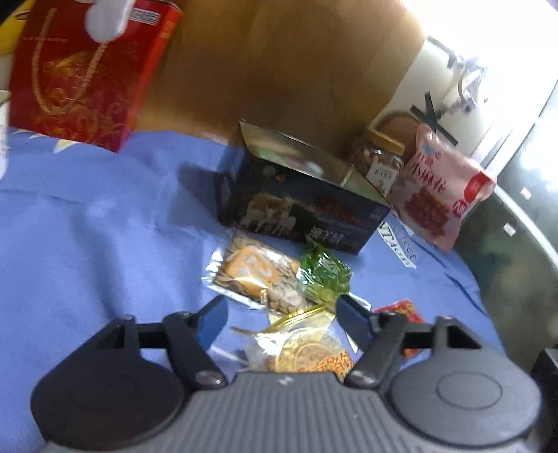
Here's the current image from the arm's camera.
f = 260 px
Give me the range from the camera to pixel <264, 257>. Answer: The camera is 23.8 centimeters from pixel <264, 257>.
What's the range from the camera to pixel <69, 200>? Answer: It's about 17.7 centimeters away.
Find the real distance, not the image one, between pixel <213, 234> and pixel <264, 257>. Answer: Estimated: 5.6 centimeters.
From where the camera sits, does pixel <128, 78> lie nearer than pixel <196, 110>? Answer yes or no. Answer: Yes.
